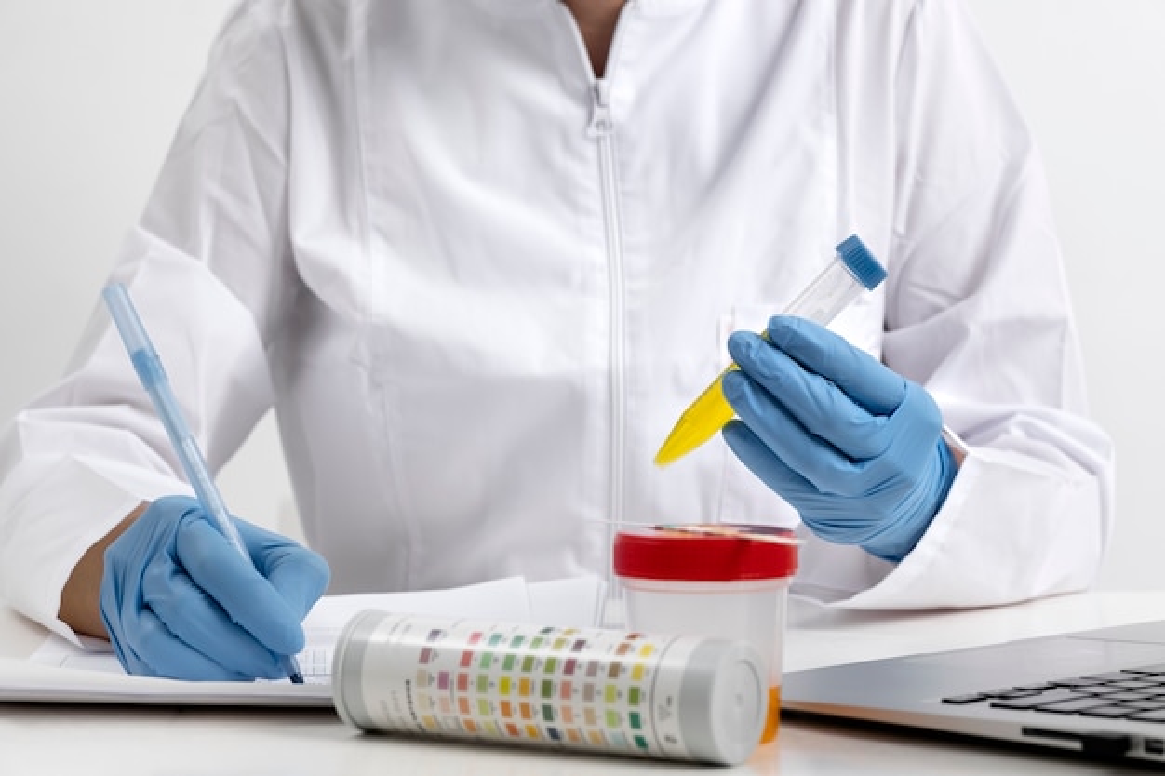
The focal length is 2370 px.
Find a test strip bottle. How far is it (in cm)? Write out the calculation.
Position in the image: (551, 685)
Edge pixels: (332, 670), (763, 704)
Size in the image = sqrt((763 - 332)**2 + (704 - 670)**2) = 432 px
True size ~ 12.8 cm
Depth = focal length * true size / size in the image = 2370 * 12.8 / 432 = 70.2 cm
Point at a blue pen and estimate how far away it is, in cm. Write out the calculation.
Position in the image: (174, 421)
Edge pixels: (110, 283), (300, 682)
Size in the image = sqrt((300 - 110)**2 + (682 - 283)**2) = 442 px
True size ~ 15.5 cm
Depth = focal length * true size / size in the image = 2370 * 15.5 / 442 = 83.1 cm
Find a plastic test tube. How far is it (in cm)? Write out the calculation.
Position in the image: (804, 306)
Edge pixels: (657, 464), (871, 254)
Size in the image = sqrt((871 - 657)**2 + (464 - 254)**2) = 300 px
True size ~ 10.8 cm
Depth = focal length * true size / size in the image = 2370 * 10.8 / 300 = 85.3 cm
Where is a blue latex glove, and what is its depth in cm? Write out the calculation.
Position in the image: (838, 436)
Edge pixels: (734, 334), (927, 525)
Size in the image = sqrt((927 - 734)**2 + (525 - 334)**2) = 272 px
True size ~ 10.2 cm
Depth = focal length * true size / size in the image = 2370 * 10.2 / 272 = 88.9 cm
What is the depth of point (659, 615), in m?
0.73
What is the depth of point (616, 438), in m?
1.13
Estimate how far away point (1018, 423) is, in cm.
109.9
